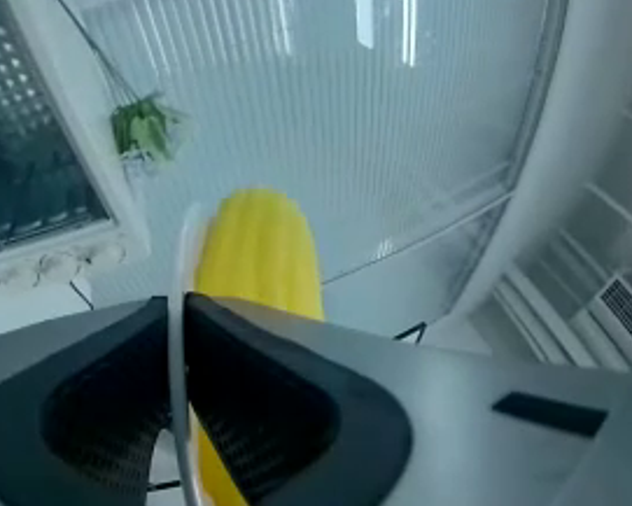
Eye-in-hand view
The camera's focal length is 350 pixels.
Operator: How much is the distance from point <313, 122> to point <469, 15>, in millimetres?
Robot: roughly 486 mm
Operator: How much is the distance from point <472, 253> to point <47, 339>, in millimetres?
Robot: roughly 2032 mm
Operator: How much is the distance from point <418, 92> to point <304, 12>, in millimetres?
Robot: roughly 412 mm
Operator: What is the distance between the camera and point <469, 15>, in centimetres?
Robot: roughly 77.7 cm
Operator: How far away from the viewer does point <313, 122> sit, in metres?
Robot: roughly 0.783 m
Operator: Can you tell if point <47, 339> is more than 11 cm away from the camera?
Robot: no
